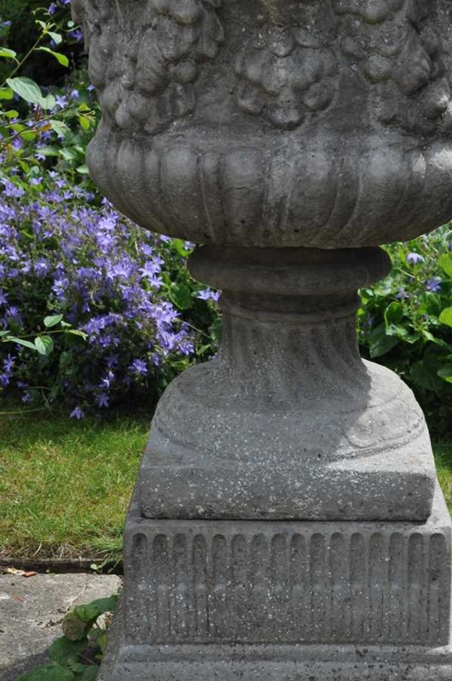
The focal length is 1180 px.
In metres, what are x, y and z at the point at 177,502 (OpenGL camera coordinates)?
(-0.09, -0.29, -2.16)

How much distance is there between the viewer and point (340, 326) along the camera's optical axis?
2.34m

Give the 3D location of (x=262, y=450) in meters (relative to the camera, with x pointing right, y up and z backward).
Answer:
(0.07, -0.20, -2.19)

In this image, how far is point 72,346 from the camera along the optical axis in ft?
12.8

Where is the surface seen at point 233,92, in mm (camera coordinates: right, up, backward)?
(13, 408, -1932)

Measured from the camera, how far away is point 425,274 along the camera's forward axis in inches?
152

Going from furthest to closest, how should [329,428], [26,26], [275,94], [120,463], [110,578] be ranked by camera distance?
[26,26]
[120,463]
[110,578]
[329,428]
[275,94]

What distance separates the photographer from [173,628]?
220 cm

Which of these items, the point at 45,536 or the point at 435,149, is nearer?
the point at 435,149

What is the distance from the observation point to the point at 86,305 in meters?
3.85

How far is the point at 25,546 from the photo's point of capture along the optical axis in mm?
3060

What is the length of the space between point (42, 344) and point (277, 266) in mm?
1317

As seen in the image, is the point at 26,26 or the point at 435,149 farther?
the point at 26,26

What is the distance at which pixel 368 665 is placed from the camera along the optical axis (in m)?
2.17

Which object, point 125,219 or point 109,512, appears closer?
point 109,512

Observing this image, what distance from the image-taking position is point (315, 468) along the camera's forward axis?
2151mm

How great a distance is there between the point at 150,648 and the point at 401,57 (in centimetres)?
116

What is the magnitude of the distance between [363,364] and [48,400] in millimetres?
1702

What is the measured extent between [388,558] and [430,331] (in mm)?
1602

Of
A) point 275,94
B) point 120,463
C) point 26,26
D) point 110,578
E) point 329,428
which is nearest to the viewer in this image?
point 275,94

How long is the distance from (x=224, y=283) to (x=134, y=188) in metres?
0.28

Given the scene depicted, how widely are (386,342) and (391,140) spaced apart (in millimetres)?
1774

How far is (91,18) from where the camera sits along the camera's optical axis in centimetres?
210
